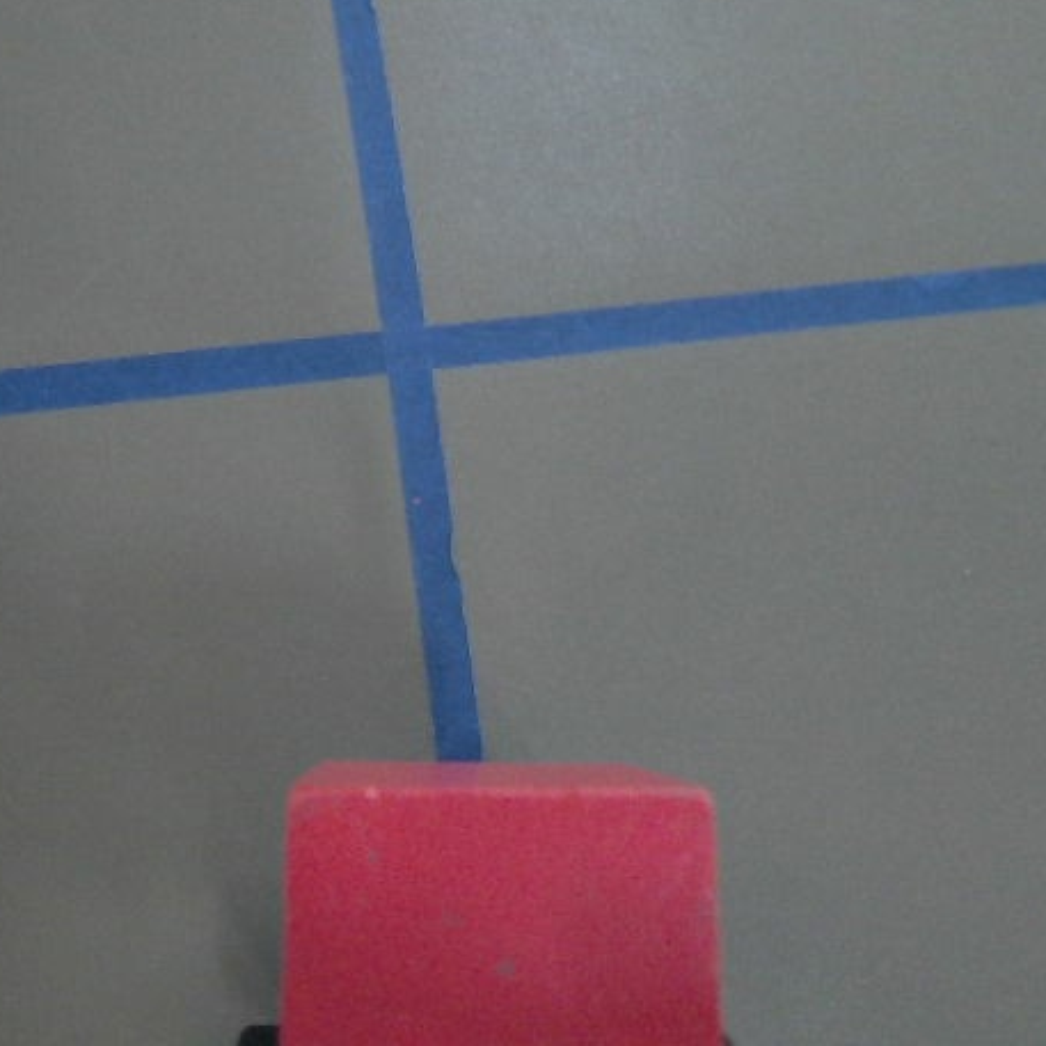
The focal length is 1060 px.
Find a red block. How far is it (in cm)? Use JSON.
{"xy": [479, 902], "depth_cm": 13.9}
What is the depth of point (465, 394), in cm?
24.8
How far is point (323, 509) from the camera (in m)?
0.241
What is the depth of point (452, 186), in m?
0.257
